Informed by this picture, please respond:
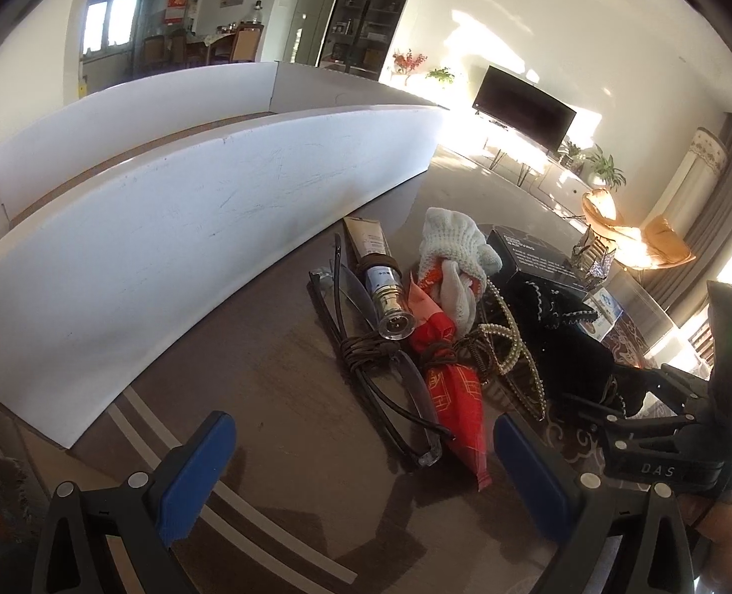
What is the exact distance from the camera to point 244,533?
8.3 cm

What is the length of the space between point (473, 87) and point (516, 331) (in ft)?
9.832

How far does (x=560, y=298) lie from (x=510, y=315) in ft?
0.179

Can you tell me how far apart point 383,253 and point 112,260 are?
5.71 inches

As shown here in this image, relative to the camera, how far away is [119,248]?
0.075 m

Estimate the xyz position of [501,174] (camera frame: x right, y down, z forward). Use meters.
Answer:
(1.204, -1.117, 2.402)

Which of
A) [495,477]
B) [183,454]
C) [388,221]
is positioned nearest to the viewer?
[183,454]

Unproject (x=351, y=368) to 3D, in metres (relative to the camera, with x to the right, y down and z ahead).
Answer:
(-0.007, 0.034, 0.143)

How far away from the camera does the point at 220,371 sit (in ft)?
0.424

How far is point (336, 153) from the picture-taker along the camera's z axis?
17.3cm

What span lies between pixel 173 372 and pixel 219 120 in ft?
1.385

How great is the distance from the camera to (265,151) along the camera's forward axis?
11.8 cm

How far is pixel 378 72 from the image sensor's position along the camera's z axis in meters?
2.505

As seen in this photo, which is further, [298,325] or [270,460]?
[298,325]

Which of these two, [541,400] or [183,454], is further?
[541,400]

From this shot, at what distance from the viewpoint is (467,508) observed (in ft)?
0.365

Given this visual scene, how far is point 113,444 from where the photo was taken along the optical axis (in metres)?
0.086

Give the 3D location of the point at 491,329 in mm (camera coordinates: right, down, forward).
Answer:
(67, 17, 154)

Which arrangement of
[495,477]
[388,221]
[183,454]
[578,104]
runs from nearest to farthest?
1. [183,454]
2. [495,477]
3. [388,221]
4. [578,104]

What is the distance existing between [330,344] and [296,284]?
4.6 cm

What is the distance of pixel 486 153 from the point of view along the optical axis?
241.2 cm

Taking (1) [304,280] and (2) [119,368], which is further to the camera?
(1) [304,280]

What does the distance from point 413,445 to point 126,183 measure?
0.153 m
